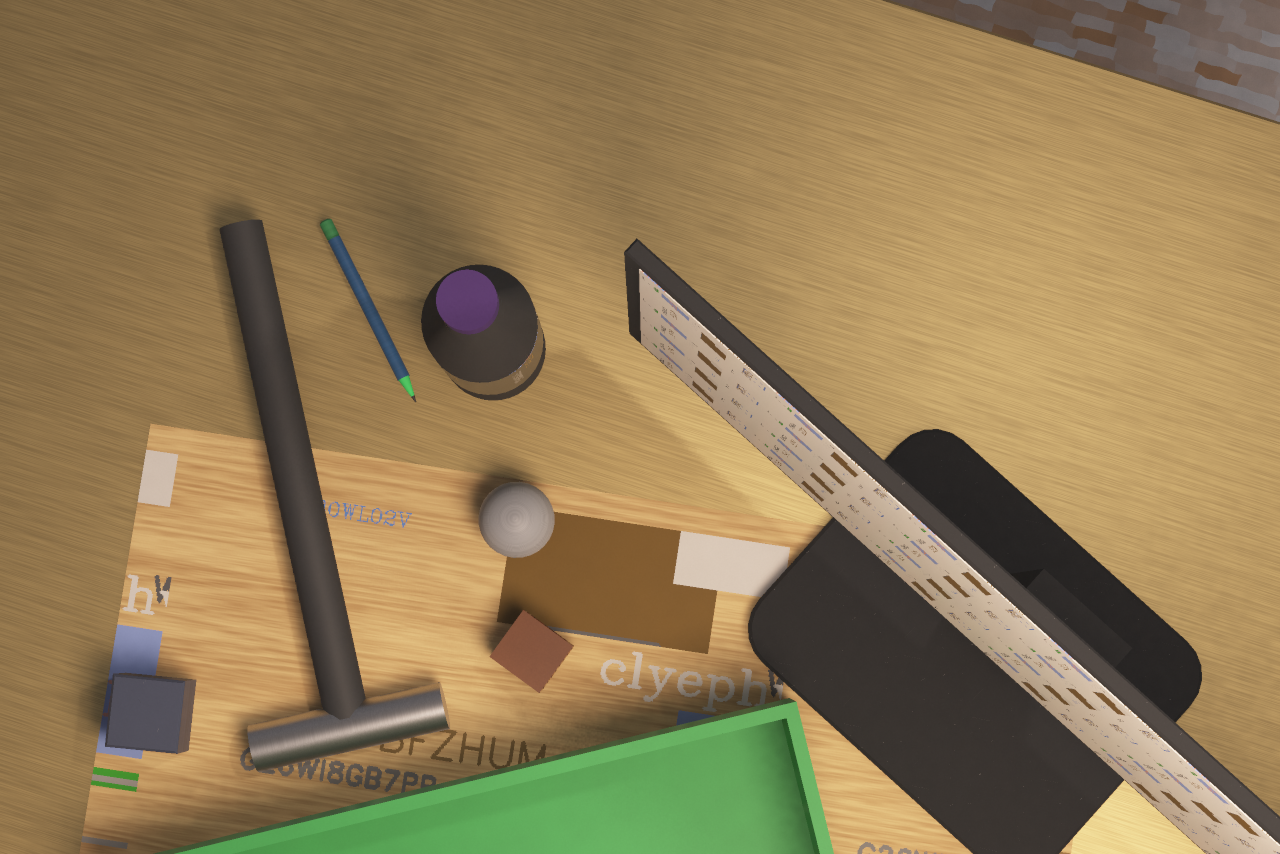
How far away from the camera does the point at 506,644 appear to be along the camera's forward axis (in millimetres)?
1524

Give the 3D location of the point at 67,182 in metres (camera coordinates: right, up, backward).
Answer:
(-0.329, 0.141, -1.573)

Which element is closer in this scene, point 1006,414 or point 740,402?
point 740,402

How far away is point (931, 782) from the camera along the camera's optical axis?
5.039 feet

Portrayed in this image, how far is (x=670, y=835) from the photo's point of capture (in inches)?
60.68

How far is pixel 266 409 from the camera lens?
1539mm

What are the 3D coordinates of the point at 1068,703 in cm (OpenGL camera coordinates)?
(20.7, -13.3, -132.0)

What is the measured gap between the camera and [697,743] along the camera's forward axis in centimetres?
154.5

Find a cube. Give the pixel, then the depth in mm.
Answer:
(150,713), 1510 mm

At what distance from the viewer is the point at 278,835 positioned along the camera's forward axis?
147.0cm

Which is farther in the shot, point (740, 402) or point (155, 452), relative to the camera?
point (155, 452)

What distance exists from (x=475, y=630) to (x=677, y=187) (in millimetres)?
279

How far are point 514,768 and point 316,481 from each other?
19.8cm

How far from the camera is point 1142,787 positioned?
54.97 inches

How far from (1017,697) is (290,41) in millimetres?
560

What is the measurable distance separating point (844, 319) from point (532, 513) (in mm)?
214

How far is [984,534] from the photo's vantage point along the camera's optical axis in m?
1.55

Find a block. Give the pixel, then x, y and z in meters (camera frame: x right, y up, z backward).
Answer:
[531, 651], at (-0.060, -0.125, -1.524)
